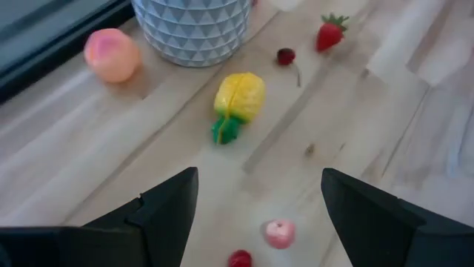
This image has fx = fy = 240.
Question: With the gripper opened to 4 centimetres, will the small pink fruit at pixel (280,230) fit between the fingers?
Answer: yes

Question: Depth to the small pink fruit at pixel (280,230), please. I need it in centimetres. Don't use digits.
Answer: twenty-two centimetres

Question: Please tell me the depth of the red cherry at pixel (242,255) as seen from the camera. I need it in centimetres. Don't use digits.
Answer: twenty-one centimetres

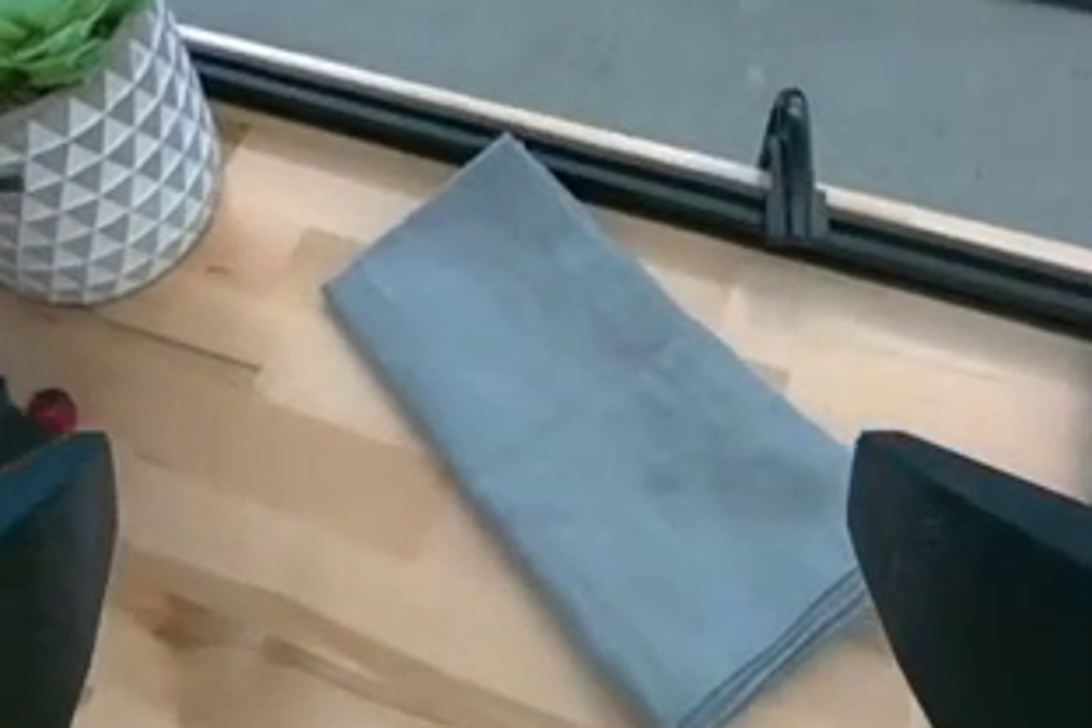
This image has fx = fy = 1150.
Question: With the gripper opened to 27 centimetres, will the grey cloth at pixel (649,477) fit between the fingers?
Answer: yes

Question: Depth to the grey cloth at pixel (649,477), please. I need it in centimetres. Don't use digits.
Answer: forty-four centimetres

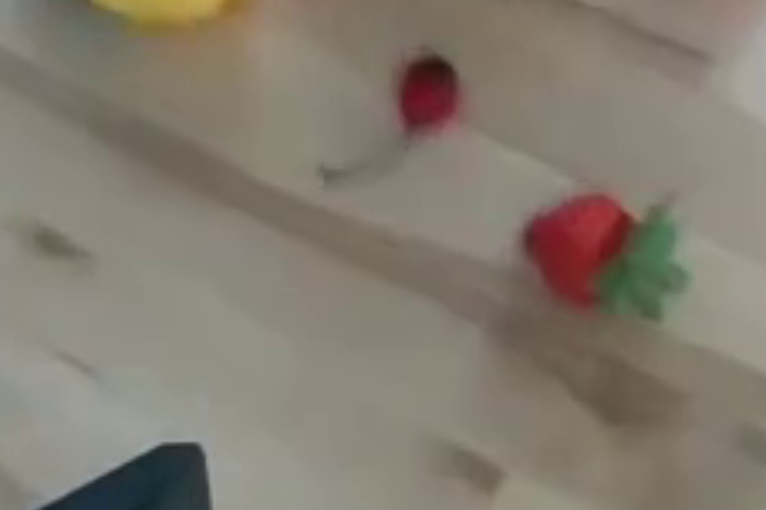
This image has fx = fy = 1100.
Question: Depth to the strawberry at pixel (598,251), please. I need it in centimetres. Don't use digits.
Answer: thirty centimetres

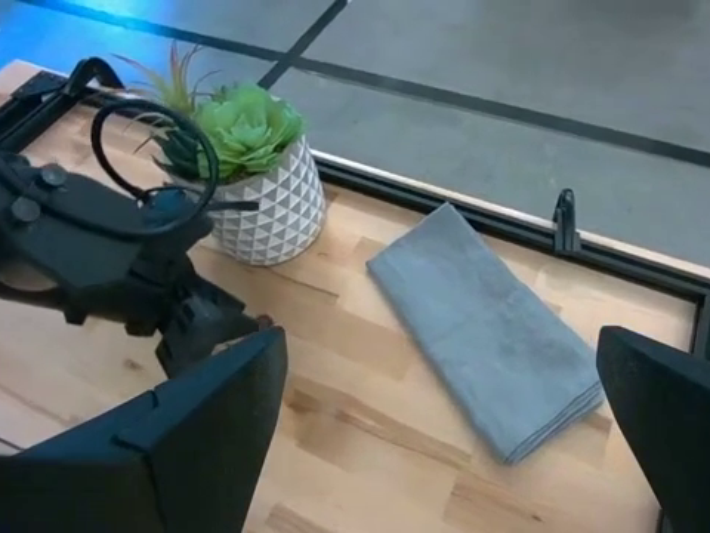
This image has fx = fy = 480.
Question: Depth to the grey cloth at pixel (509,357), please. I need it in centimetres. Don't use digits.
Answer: forty-four centimetres

